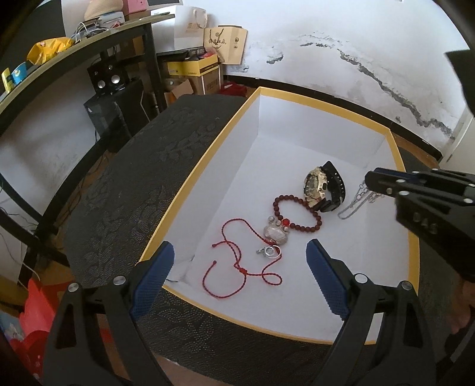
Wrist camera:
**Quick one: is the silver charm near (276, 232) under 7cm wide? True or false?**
True.

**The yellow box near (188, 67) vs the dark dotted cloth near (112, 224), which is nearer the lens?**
That's the dark dotted cloth.

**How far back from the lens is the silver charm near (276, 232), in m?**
About 0.228m.

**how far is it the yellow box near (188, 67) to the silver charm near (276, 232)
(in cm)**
Somewhere around 118.2cm.

